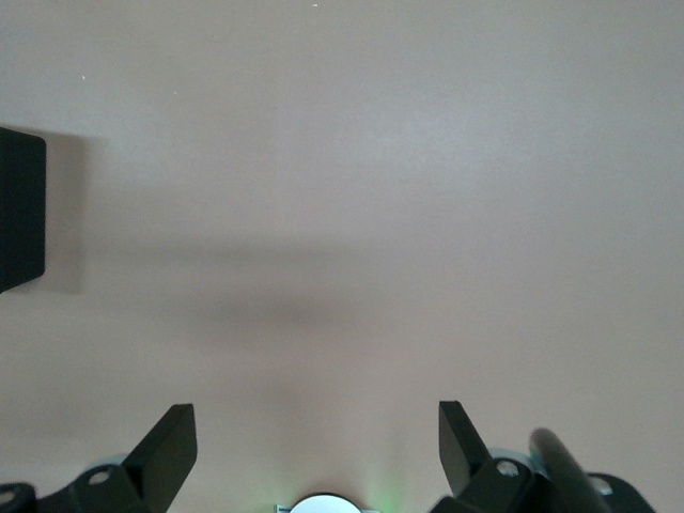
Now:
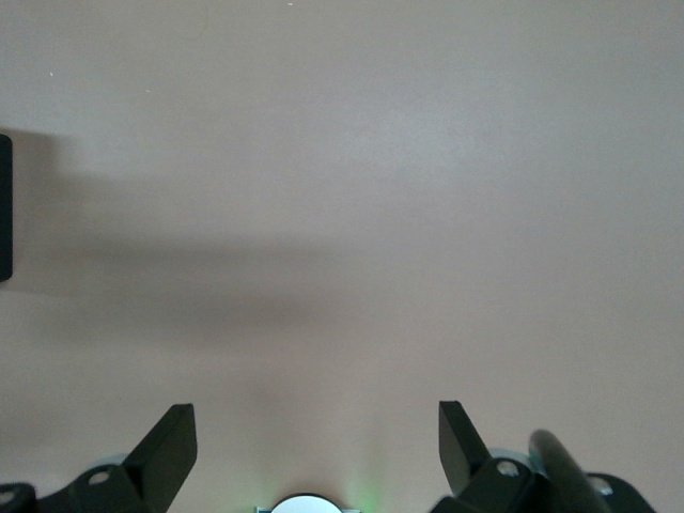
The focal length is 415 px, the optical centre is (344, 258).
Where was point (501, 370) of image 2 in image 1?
[525, 374]
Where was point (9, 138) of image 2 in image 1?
[42, 140]
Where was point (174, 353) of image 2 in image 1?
[198, 351]
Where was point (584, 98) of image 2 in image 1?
[614, 97]
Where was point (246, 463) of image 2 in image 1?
[267, 461]
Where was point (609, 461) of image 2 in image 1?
[638, 470]
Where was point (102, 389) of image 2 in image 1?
[127, 385]
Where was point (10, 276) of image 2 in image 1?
[42, 273]
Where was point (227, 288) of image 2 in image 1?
[250, 287]
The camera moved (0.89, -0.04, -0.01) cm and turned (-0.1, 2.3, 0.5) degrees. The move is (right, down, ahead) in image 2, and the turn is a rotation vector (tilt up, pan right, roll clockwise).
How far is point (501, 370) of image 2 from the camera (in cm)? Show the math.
Same point in image 1: (525, 374)
Lens distortion: small
Without the rotation = (525, 374) rotated by (0.1, -2.3, -0.5) degrees = (506, 370)
Parallax in x = 506 − 501 = 5 px, too small to triangulate
Depth ≈ 68.5 cm
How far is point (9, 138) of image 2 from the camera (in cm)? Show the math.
Same point in image 1: (42, 140)
Lens distortion: small
Without the rotation = (42, 140) rotated by (0.1, -2.3, -0.5) degrees = (15, 138)
Parallax in x = 15 − 9 = 6 px, too small to triangulate
Depth ≈ 61.6 cm
